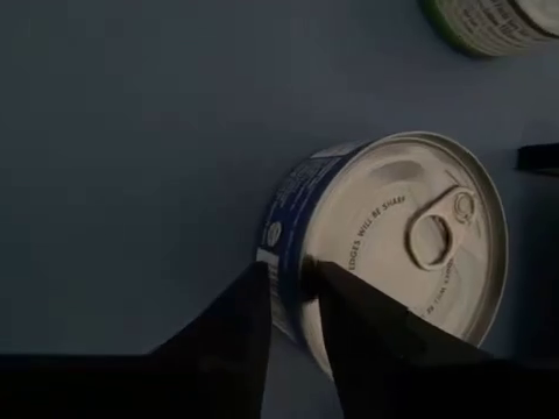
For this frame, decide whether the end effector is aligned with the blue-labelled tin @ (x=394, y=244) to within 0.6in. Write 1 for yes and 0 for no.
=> 0
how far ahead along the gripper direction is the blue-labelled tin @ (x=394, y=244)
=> About 1.0cm, forward only.
